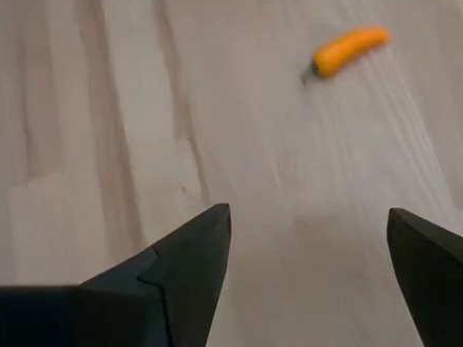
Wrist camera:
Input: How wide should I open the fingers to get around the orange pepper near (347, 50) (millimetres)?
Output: 17mm or so.
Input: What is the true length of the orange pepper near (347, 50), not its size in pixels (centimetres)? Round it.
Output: 6cm.
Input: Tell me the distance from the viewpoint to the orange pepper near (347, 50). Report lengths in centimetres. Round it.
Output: It's 21cm away.
